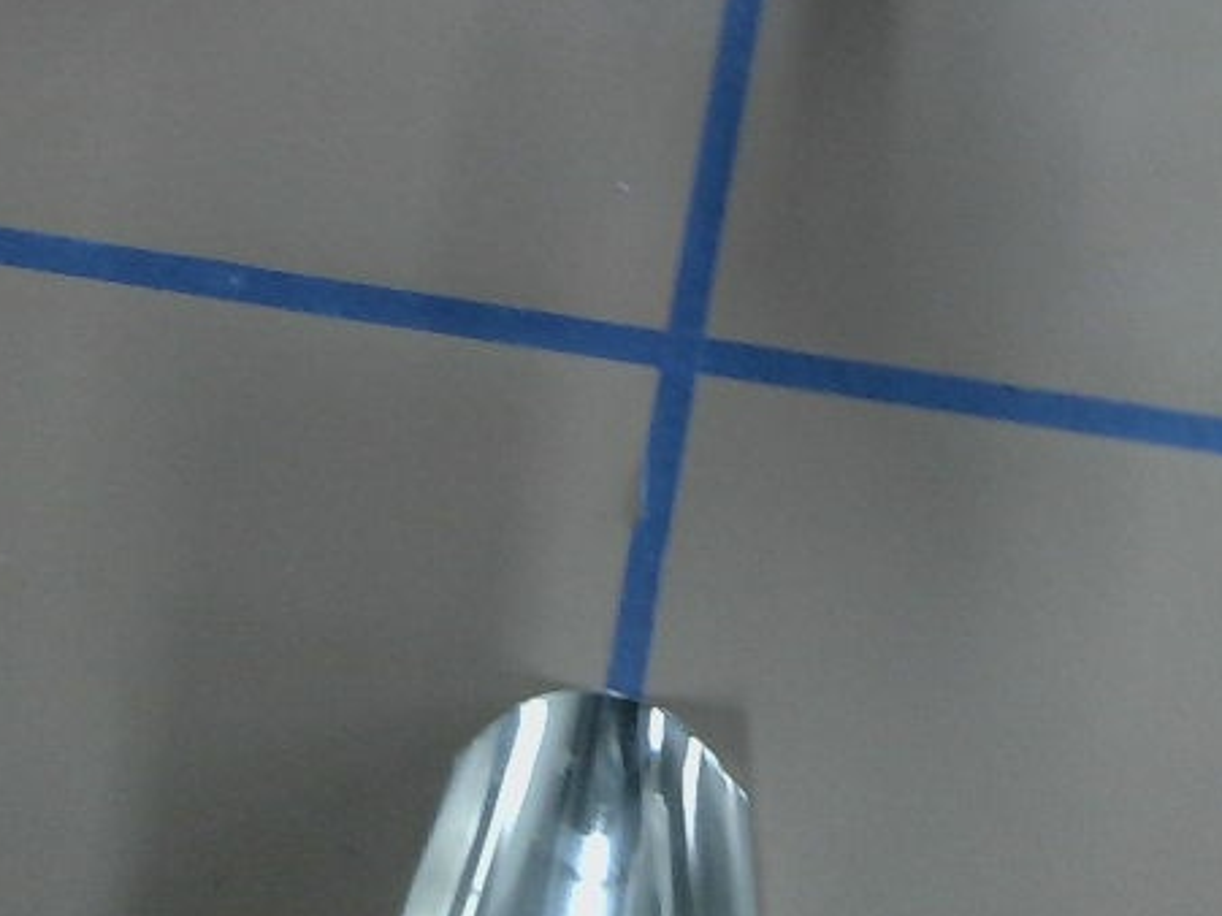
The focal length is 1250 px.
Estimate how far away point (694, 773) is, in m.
0.311
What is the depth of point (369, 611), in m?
0.321
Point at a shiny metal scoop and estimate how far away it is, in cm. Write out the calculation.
Pixel: (592, 825)
Edge pixels: (437, 815), (746, 815)
Size in pixels = 746 - 437 = 309 px
True size ~ 7.6 cm
Distance from the camera = focal length * true size / size in pixels = 1250 * 7.6 / 309 = 30.7 cm
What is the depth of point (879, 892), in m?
0.318
